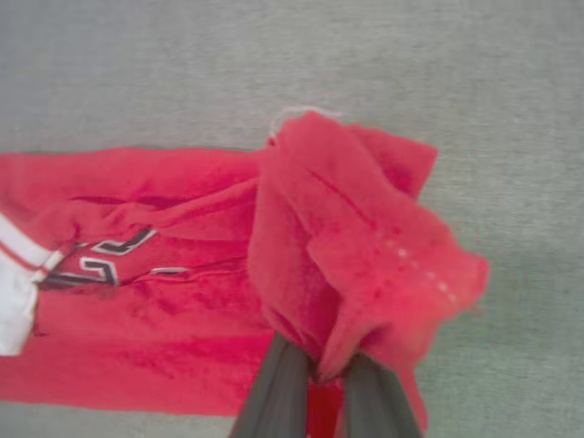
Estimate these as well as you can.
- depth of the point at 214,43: 7.0 inches.
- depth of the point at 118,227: 6.4 inches.
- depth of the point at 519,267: 5.0 inches.
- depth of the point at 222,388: 5.9 inches.
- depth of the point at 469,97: 5.5 inches.
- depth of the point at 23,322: 6.8 inches.
